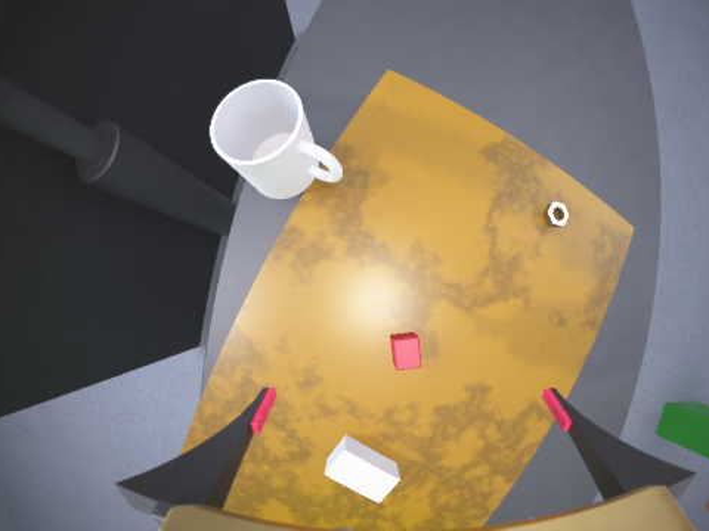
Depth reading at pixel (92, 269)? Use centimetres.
44.7

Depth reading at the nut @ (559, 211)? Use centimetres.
32.5

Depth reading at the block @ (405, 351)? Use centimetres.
29.0

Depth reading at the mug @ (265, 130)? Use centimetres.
32.2

